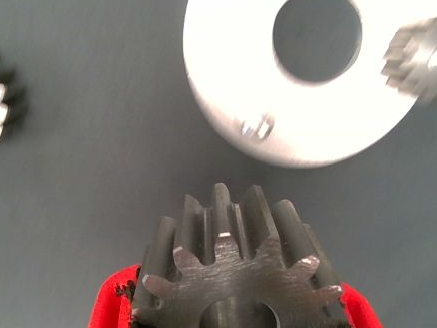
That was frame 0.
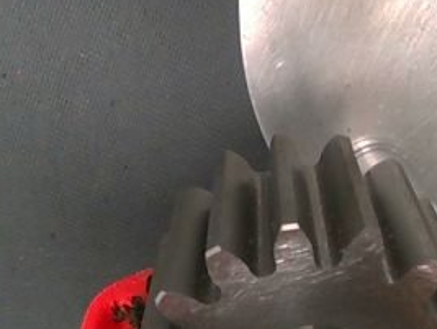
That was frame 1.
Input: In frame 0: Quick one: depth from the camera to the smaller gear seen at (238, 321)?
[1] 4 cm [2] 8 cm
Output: 2
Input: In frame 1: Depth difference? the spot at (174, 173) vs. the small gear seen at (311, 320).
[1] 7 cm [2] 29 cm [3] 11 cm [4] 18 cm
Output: 1
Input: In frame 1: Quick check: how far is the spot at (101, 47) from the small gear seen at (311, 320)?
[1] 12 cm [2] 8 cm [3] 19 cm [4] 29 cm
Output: 2
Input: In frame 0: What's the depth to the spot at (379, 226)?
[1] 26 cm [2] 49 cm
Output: 1
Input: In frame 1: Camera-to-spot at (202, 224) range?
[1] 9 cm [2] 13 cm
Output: 1
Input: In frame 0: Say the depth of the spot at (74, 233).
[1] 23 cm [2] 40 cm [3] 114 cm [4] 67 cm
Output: 1
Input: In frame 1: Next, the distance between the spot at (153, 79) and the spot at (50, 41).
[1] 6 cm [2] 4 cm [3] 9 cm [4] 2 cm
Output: 4
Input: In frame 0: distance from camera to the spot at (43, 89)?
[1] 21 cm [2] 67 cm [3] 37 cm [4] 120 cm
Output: 1
